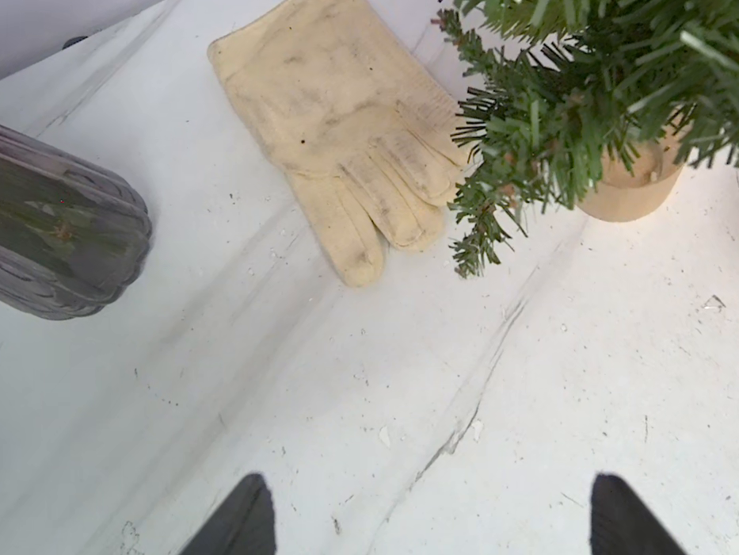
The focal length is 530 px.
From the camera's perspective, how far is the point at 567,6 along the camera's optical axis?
0.097 meters

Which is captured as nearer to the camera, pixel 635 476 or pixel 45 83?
pixel 635 476

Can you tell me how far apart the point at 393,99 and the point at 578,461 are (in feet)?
0.855

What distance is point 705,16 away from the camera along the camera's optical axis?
9.7 centimetres

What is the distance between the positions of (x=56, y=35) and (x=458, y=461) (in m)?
0.522

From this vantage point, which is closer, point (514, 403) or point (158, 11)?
point (514, 403)

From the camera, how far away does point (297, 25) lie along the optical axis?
1.440ft

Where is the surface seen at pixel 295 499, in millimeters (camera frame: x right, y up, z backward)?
(-40, -119, -344)

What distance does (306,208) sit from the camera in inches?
15.38

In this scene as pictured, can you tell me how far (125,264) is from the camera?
1.330 feet

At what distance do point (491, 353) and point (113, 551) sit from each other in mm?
253

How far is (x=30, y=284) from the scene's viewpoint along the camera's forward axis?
371mm

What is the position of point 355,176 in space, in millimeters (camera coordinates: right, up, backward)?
(-9, 70, -382)

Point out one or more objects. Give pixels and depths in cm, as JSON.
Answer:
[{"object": "cream fabric glove", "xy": [348, 120], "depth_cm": 39.8}]

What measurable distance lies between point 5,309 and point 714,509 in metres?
0.489

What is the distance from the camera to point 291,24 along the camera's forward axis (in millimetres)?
440

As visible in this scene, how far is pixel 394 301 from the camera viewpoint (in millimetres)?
359

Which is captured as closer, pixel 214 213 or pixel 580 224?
pixel 580 224
